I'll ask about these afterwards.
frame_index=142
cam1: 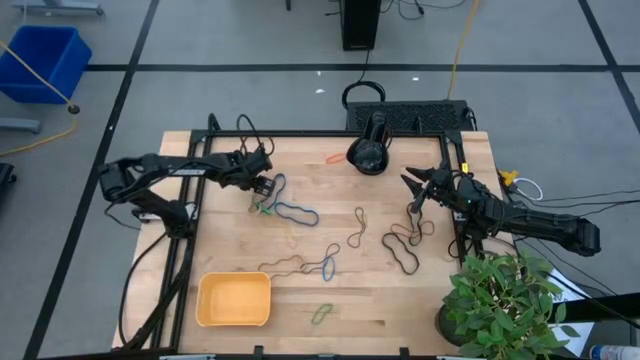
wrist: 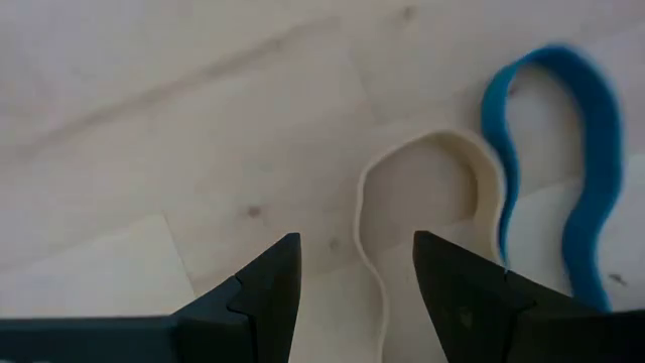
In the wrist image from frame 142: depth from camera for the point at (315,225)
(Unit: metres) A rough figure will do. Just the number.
0.13
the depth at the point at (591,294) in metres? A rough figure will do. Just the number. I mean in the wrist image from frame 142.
0.12
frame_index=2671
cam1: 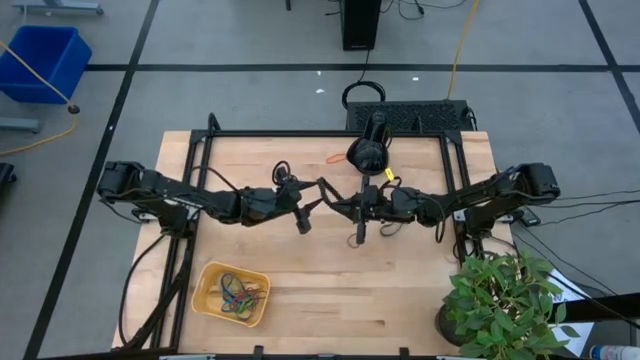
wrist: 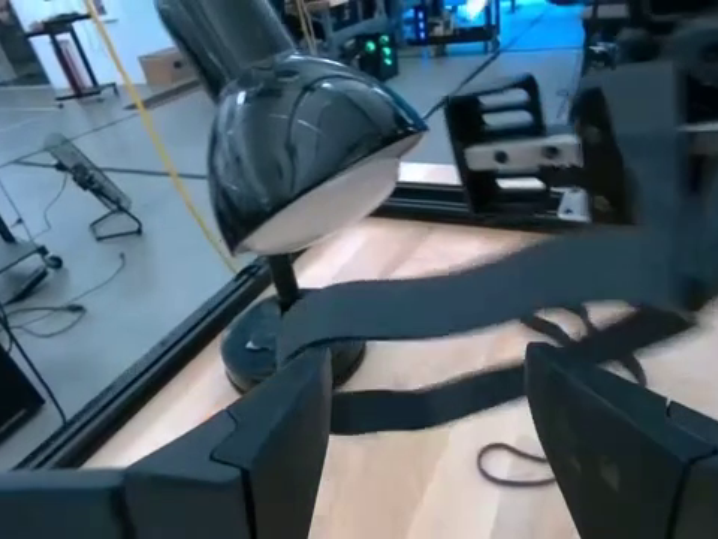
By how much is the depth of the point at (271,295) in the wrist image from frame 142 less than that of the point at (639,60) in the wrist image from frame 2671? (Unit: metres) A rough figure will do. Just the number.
0.08
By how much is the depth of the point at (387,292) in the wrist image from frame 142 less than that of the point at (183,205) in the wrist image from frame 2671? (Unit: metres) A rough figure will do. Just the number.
2.95
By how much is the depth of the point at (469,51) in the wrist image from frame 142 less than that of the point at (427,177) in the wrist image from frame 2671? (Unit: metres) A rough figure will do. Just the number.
0.57
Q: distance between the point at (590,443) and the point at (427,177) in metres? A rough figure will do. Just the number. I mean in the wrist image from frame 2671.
0.64
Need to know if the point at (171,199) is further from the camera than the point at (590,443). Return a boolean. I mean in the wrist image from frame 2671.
True
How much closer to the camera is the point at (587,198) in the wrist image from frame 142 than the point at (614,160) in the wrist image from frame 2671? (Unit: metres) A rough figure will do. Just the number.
0.02
